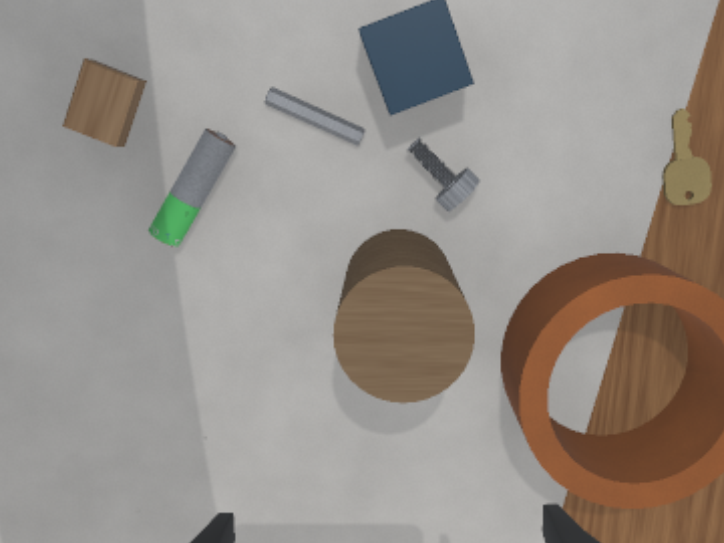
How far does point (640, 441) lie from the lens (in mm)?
335

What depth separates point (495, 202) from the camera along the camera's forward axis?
0.329 metres

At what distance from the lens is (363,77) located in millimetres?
320

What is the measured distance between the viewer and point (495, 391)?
34.6cm

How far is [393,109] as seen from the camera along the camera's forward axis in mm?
289

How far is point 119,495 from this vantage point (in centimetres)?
36.1

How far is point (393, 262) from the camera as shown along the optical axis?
25.6cm

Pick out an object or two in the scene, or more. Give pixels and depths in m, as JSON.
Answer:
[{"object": "key", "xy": [684, 167], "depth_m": 0.320}, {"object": "battery", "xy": [192, 188], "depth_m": 0.317}, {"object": "block", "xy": [103, 103], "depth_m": 0.313}, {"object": "bolt", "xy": [445, 177], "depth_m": 0.314}, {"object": "cube", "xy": [417, 55], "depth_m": 0.284}, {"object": "cylinder", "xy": [403, 318], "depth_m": 0.252}]
